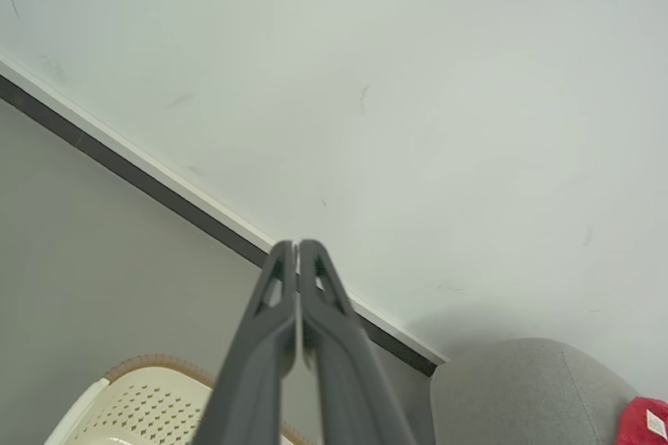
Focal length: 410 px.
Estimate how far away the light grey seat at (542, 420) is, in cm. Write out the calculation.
Actual span ≈ 25.1 cm
Opposite edges: (433, 420), (617, 420)
Span in pixels = 617 - 433 = 184 px
Depth = focal length * actual span / span in pixels = 410 * 25.1 / 184 = 55.9 cm
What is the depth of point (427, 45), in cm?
51.8
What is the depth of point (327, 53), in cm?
54.2
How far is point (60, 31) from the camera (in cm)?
57.8
